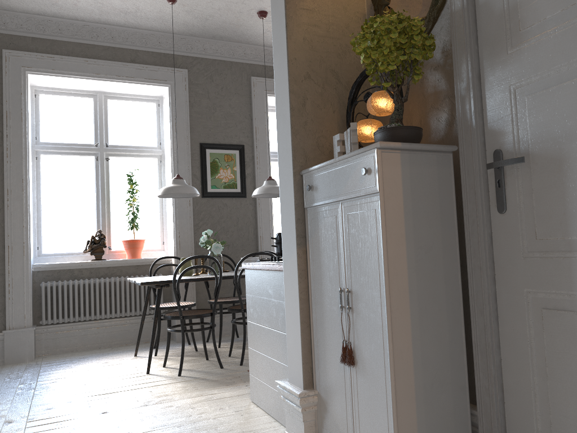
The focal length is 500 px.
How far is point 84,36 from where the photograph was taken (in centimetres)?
513

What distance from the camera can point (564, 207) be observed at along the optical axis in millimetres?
1550

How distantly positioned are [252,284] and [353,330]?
3.94ft

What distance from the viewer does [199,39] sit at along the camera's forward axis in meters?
5.52

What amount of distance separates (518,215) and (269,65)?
4.84m

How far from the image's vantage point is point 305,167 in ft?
7.72

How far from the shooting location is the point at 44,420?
9.64 ft

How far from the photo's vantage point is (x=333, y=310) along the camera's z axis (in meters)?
2.09

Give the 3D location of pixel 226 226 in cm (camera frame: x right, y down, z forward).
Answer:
(-94, 12, 565)

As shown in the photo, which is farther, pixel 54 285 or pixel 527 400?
pixel 54 285

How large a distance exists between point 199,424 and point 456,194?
1.85m

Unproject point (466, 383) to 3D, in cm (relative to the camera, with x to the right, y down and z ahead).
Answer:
(58, 62, 185)

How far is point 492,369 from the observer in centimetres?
178

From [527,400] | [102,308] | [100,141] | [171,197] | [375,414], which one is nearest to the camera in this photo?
[527,400]

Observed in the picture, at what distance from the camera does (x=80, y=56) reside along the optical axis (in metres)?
5.11

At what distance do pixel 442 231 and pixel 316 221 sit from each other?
584 mm

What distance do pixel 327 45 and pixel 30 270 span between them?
384 cm

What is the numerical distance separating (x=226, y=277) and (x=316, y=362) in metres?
2.13

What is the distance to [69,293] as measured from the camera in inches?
197

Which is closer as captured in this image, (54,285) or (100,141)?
(54,285)

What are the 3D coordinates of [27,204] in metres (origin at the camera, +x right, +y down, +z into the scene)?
(-2.70, -0.11, 4.78)

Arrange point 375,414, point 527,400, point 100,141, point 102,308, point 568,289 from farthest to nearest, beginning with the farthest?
point 100,141 > point 102,308 > point 375,414 > point 527,400 > point 568,289
